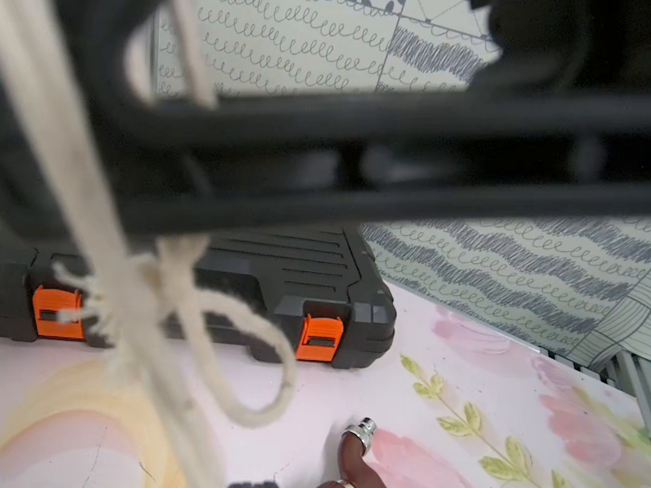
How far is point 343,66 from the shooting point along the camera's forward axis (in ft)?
1.767

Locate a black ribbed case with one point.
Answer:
(234, 287)

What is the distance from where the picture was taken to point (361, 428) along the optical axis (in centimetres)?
34.4

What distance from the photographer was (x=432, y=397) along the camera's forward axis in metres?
0.426

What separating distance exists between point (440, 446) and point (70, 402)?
32.2 cm

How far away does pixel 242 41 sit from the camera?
0.560 meters

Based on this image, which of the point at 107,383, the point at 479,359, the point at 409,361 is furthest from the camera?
the point at 479,359

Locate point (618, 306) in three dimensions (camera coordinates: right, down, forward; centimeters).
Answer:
(34.8, 7.5, 57.1)

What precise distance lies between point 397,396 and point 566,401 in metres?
0.199

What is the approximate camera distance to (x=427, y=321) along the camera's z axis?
1.707 ft

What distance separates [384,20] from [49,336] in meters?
0.472

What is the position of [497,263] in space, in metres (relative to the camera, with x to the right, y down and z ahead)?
(0.218, 0.027, 0.591)

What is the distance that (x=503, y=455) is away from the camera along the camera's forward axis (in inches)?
15.73

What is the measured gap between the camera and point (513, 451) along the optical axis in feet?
1.339

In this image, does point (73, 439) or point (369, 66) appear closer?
point (73, 439)

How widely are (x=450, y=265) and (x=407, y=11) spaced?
0.304 metres

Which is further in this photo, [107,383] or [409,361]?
[409,361]

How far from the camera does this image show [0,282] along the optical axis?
27.7 centimetres
